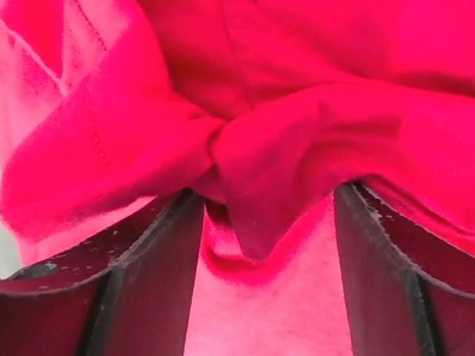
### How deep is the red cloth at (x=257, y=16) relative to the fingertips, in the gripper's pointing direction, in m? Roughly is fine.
0.03 m

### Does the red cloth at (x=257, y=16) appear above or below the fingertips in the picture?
above

